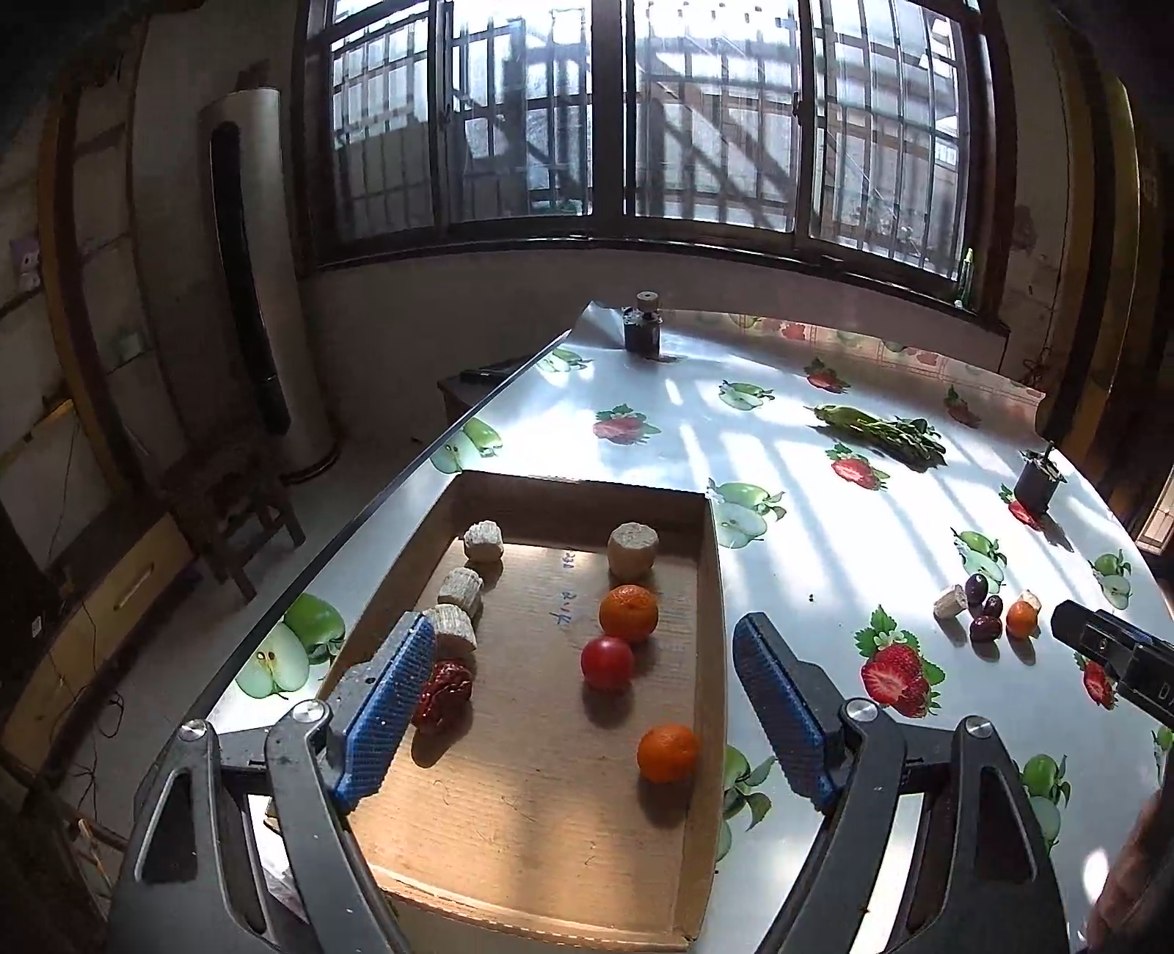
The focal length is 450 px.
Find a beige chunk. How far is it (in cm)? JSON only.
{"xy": [633, 544], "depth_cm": 30.0}
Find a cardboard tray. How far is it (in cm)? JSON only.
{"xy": [527, 823], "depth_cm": 17.9}
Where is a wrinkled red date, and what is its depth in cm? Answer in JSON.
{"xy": [446, 693], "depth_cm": 21.7}
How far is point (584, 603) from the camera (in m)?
0.296
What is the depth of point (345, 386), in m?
1.815
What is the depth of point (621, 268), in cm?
124.3
